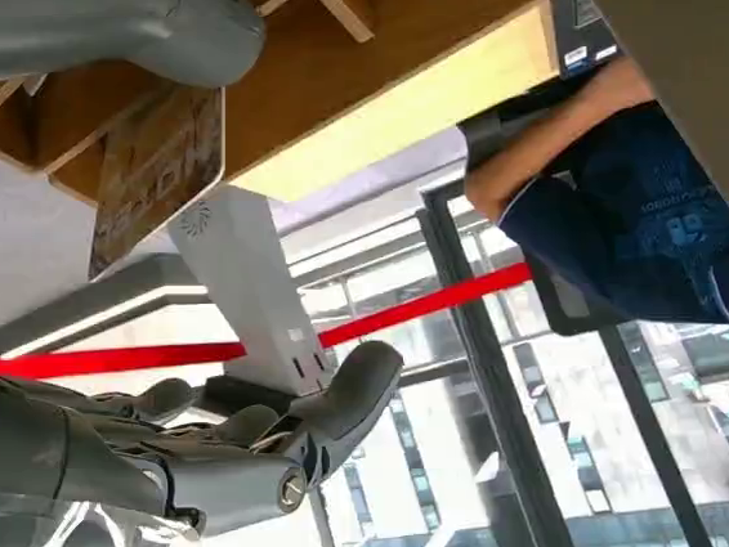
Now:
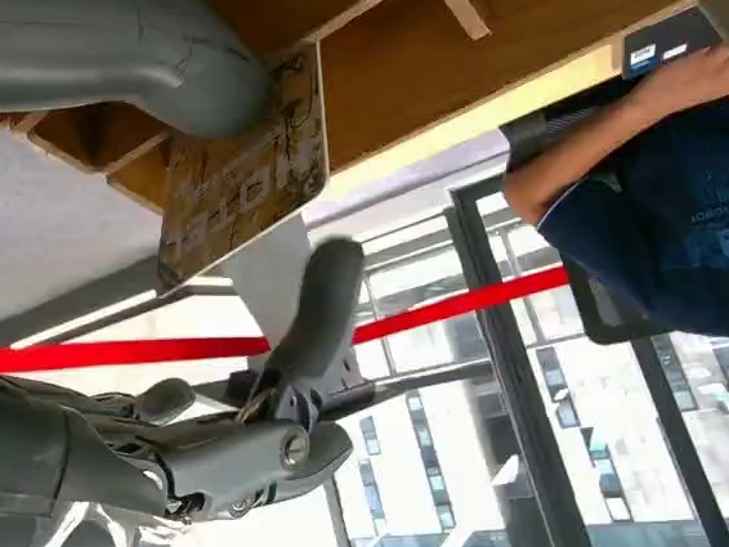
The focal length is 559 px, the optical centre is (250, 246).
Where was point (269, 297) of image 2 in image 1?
[242, 301]
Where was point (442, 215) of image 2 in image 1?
[415, 217]
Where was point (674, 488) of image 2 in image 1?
[650, 478]
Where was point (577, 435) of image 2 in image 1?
[556, 430]
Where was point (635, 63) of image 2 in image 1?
[570, 64]
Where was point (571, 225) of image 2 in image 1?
[529, 220]
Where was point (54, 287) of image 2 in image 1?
[32, 301]
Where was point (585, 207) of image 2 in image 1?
[542, 202]
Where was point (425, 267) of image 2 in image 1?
[402, 268]
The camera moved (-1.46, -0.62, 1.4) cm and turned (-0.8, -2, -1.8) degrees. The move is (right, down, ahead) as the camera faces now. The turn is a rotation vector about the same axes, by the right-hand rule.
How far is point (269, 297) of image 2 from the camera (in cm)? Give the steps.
Match in image 1: (242, 301)
Lens distortion: small
Corrected for the turn = (242, 301) rotated by (0.8, 2, 1.8) degrees = (260, 293)
Disparity in x = 260 − 269 = -9 px, too small to triangulate
Depth by eye ≈ 129.6 cm
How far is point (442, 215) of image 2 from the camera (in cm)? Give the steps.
Match in image 1: (415, 217)
Lens distortion: small
Corrected for the turn = (415, 217) rotated by (0.8, 2, 1.8) degrees = (438, 214)
Disparity in x = 438 − 442 = -4 px, too small to triangulate
Depth by eye ≈ 333.0 cm
